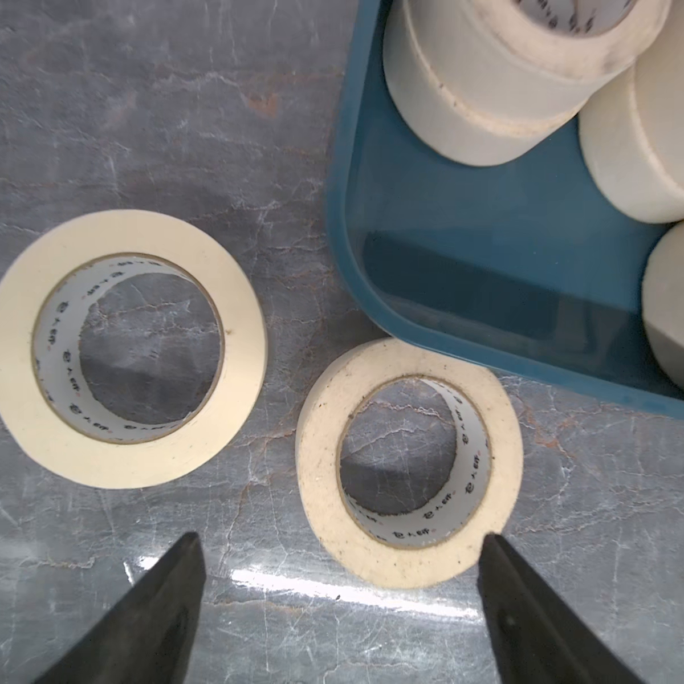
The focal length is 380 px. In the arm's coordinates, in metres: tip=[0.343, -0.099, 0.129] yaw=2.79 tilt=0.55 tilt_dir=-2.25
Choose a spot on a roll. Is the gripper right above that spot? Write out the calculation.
Roll: at (101, 450)
Going straight down, the gripper lands at: (302, 463)
Offset right in the image ≈ -0.087 m
Offset up in the image ≈ 0.010 m
Image right, in the arm's axes = (cos(yaw), sin(yaw)) = (cos(2.79), sin(2.79)) = (-0.939, 0.344)
Image up, in the arm's axes = (-sin(yaw), cos(yaw)) = (-0.344, -0.939)
Move = offset right * image right + offset up * image up = -0.087 * (-0.939, 0.344) + 0.010 * (-0.344, -0.939) = (0.078, -0.039) m
Goal = tip + move = (0.343, -0.099) + (0.078, -0.039) = (0.421, -0.138) m
Length of the move = sqrt(0.078^2 + (-0.039)^2) = 0.087 m
Lined up (within 0.02 m)? 0.087 >= 0.02, so no
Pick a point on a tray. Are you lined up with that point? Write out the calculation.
Tray: at (493, 262)
Going straight down, the gripper lands at: (302, 463)
Offset right in the image ≈ 0.120 m
Offset up in the image ≈ 0.100 m
Image right, in the arm's axes = (cos(yaw), sin(yaw)) = (cos(2.79), sin(2.79)) = (-0.939, 0.344)
Image up, in the arm's axes = (-sin(yaw), cos(yaw)) = (-0.344, -0.939)
Move = offset right * image right + offset up * image up = 0.120 * (-0.939, 0.344) + 0.100 * (-0.344, -0.939) = (-0.147, -0.053) m
Goal = tip + move = (0.343, -0.099) + (-0.147, -0.053) = (0.196, -0.152) m
Length of the move = sqrt((-0.147)^2 + (-0.053)^2) = 0.156 m
Lined up (within 0.02 m)? 0.156 >= 0.02, so no
